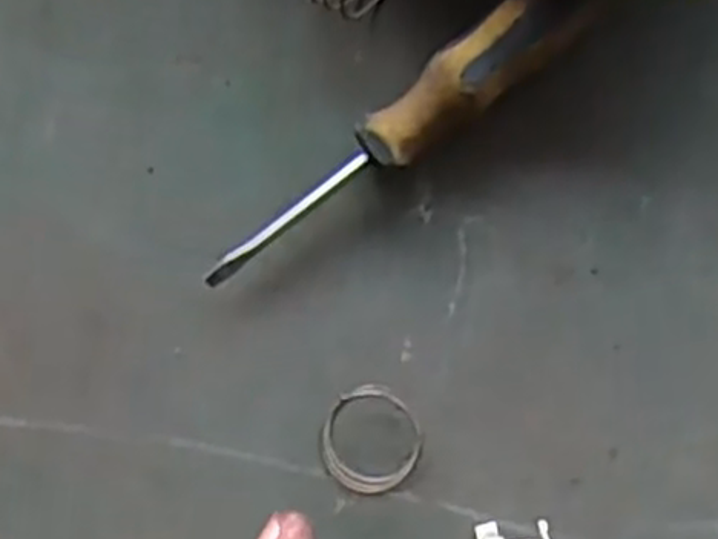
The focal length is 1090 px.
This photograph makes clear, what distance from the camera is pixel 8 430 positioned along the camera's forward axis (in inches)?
15.76

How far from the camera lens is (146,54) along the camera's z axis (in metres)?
0.395

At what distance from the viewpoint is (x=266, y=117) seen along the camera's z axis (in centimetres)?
39.4

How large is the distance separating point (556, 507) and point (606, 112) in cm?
13.8

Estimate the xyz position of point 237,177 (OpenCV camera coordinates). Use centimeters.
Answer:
(-4.4, -3.3, 39.5)

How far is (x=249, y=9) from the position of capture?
1.280 ft

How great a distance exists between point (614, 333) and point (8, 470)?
0.737ft

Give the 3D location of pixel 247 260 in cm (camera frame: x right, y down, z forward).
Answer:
(-3.9, -0.3, 38.2)

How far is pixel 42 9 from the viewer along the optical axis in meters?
0.399

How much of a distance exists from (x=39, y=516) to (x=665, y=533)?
0.224m

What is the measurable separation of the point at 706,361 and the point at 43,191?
0.244 metres

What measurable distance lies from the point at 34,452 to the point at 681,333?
0.236m

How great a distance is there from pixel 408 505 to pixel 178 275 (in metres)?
0.116

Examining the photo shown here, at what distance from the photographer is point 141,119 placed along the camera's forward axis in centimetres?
39.6

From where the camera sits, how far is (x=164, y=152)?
0.396 m

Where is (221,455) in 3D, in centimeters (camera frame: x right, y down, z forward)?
(-4.9, 6.6, 38.9)

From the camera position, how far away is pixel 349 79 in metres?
0.389

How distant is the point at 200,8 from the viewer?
0.392 m
